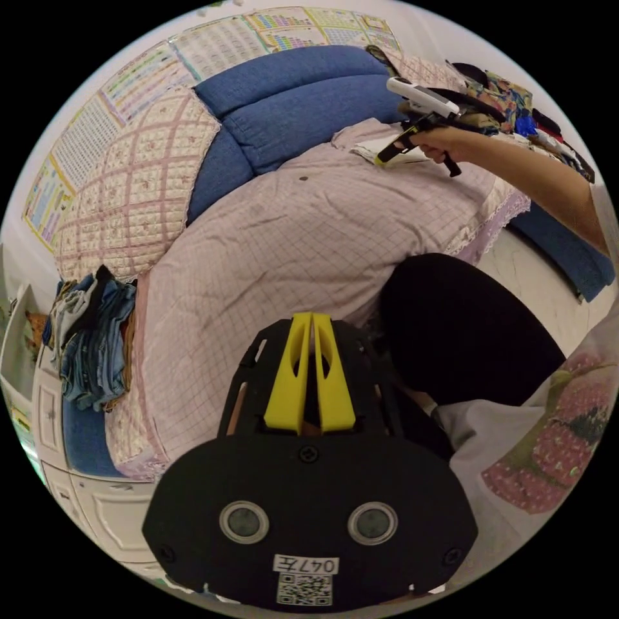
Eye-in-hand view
- What's the camera's distance to the spot at pixel [178, 390]? (Unit: cm)
- Approx. 38.9 cm
- What's the depth to the spot at pixel [337, 213]? (Unit: cm)
- Approx. 45.0 cm
- Which one is closer to the lens, the spot at pixel [338, 198] or the spot at pixel [282, 169], in this image?
- The spot at pixel [338, 198]
- distance camera the spot at pixel [327, 167]
(Unit: cm)
- Approx. 63.3 cm
- The spot at pixel [425, 270] and the spot at pixel [419, 169]: which one is nearer to the camera?
- The spot at pixel [425, 270]
- Between the spot at pixel [425, 270] and the spot at pixel [419, 169], what's the distance? (Unit: cm)
- Approx. 52.2 cm
- If you measured straight from the spot at pixel [282, 169] to the spot at pixel [178, 390] with a ruler, what would you get? (Unit: cm)
- Approx. 108.8 cm
